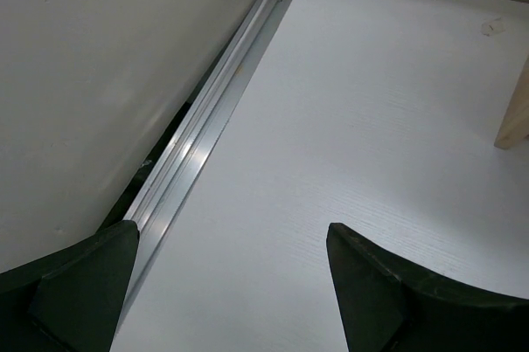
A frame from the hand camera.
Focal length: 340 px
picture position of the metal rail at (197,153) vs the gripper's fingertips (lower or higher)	higher
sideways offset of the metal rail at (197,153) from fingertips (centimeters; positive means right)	-5.6
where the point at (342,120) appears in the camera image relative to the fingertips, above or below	above
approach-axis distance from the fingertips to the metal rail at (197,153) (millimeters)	243
